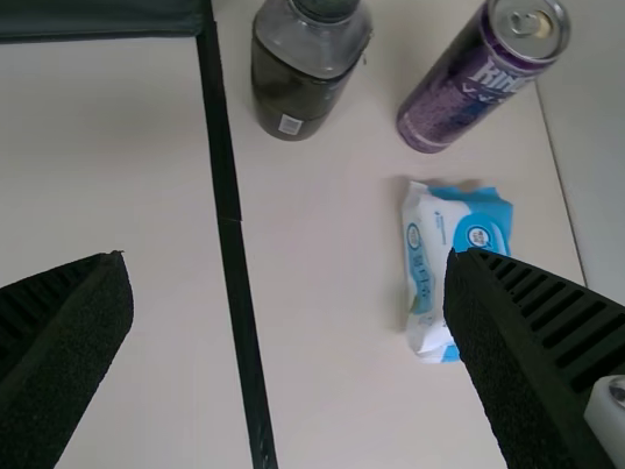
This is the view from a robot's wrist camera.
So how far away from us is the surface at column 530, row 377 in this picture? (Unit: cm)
7.1cm

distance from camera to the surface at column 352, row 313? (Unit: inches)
14.7in

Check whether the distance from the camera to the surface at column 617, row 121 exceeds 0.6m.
no

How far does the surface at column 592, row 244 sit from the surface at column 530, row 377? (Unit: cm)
42.5cm

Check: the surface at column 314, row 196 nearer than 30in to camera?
yes

